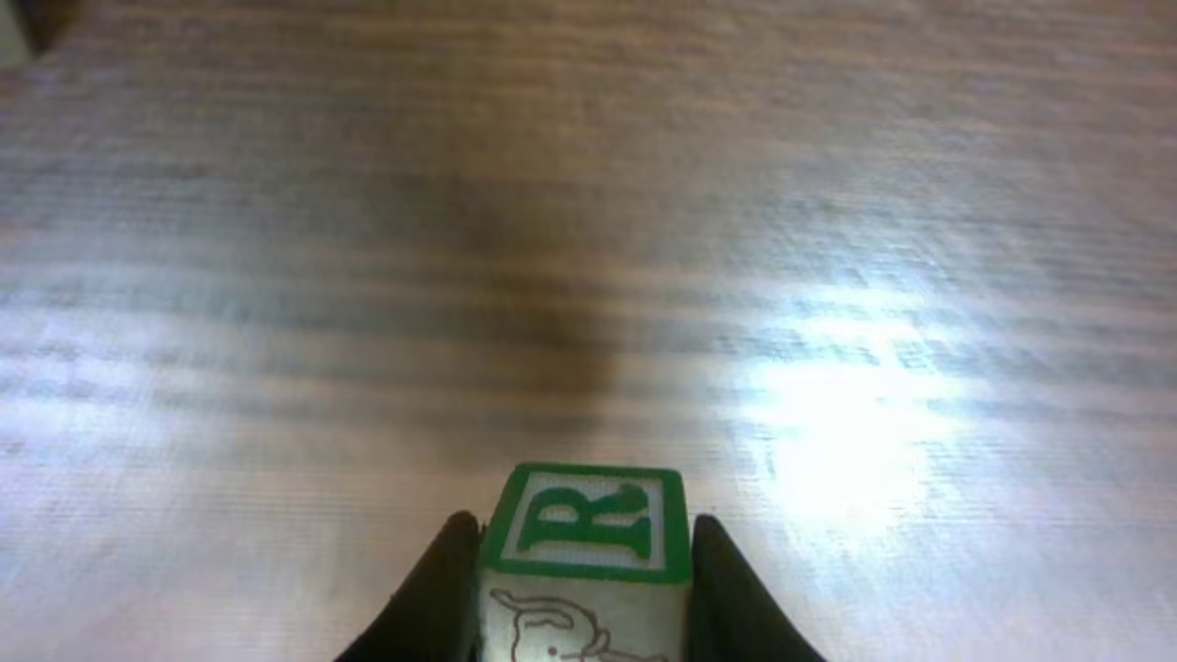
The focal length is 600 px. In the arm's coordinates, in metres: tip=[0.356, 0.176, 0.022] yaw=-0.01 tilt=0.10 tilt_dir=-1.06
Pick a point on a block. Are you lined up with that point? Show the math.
Block: pixel (587, 525)
Spot straight below the gripper: (576, 428)
Error right in the image ~ 0.001 m
Error up in the image ~ 0.012 m, ignoring height (the point only appears below the landing spot because of the viewpoint)
Image right, in the arm's axes = (cos(yaw), sin(yaw)) = (cos(-0.01), sin(-0.01)) = (1.000, -0.010)
Image up, in the arm's axes = (-sin(yaw), cos(yaw)) = (0.010, 1.000)
Move = error right * image right + error up * image up = 0.001 * (1.000, -0.010) + 0.012 * (0.010, 1.000) = (0.001, 0.012) m
Goal = tip + move = (0.356, 0.176) + (0.001, 0.012) = (0.357, 0.188) m
Length of the move = sqrt(0.001**2 + 0.012**2) = 0.012 m
Lined up (within 0.02 m)? 0.012 < 0.02, so yes
